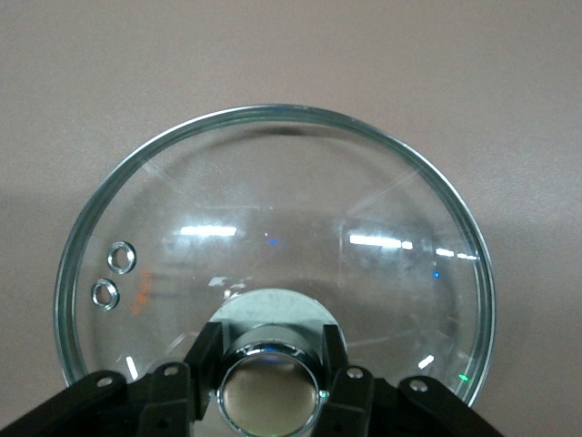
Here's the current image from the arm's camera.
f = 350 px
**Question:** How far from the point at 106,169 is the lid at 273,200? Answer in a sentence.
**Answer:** I get 0.105 m.

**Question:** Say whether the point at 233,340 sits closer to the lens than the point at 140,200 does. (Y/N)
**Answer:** Y

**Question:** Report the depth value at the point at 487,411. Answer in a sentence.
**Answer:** The camera is 0.220 m from the point at 487,411.

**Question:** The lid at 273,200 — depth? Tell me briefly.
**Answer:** 0.194 m.

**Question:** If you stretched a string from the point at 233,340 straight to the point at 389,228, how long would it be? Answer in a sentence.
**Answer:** I'd say 0.103 m.

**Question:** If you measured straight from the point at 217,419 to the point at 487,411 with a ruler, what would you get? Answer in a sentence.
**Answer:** I get 0.169 m.

